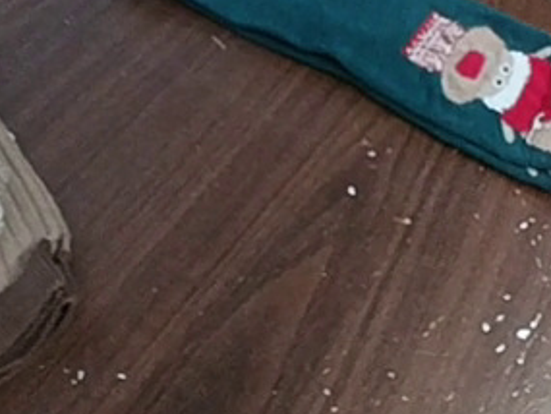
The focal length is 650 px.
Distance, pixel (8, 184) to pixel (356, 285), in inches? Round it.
~6 inches
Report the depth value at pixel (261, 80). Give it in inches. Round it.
~12 inches
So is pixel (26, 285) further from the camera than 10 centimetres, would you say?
Yes
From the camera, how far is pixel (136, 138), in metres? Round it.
~0.28 metres
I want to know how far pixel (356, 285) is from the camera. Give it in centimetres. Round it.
~25 centimetres
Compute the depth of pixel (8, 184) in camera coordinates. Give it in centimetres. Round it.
~25 centimetres
